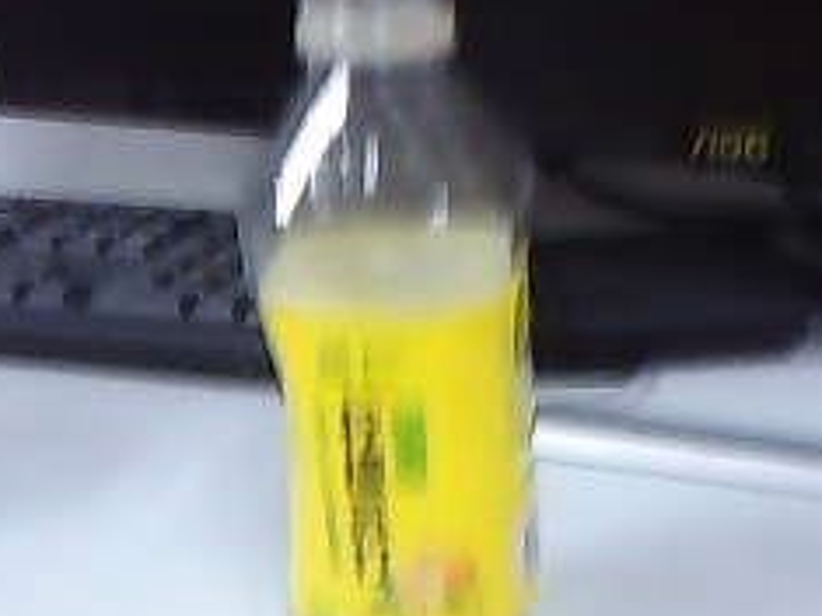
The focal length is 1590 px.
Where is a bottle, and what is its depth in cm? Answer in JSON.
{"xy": [386, 243], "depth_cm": 30.7}
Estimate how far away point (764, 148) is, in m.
0.48
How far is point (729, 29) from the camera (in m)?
0.47
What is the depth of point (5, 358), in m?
0.56
